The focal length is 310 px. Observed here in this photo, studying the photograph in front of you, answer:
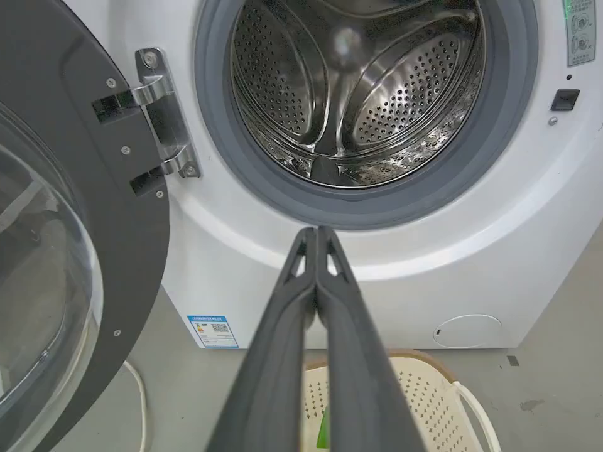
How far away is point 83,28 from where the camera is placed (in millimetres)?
236

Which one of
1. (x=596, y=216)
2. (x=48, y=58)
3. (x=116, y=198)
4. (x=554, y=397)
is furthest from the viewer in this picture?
(x=554, y=397)

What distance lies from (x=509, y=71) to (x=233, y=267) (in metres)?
0.409

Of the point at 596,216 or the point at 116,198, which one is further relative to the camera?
the point at 596,216

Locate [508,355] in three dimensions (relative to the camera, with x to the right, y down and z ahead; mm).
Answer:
(399, 252, 565)

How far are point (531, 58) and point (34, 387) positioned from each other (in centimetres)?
53.0

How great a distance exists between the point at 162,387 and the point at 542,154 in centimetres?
72.2

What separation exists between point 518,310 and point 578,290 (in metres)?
0.335

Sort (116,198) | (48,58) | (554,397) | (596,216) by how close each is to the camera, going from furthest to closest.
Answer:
(554,397)
(596,216)
(116,198)
(48,58)

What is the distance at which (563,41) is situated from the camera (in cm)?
25.1

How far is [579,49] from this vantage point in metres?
0.253

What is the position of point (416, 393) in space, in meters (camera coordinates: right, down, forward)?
(0.178, 0.263, 0.470)

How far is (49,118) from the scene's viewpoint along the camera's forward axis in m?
0.234

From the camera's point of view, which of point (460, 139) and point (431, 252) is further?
point (431, 252)

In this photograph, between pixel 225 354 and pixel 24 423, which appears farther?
pixel 225 354

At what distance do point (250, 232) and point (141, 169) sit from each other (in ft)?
0.552

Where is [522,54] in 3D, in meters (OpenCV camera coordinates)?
(0.204, -0.159, 0.260)

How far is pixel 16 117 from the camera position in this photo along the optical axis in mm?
218

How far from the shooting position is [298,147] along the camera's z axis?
451 mm

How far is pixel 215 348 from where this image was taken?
62.0cm

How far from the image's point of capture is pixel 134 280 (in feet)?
1.108

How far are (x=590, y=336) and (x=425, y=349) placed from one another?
1.125ft

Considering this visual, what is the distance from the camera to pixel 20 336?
28.7cm
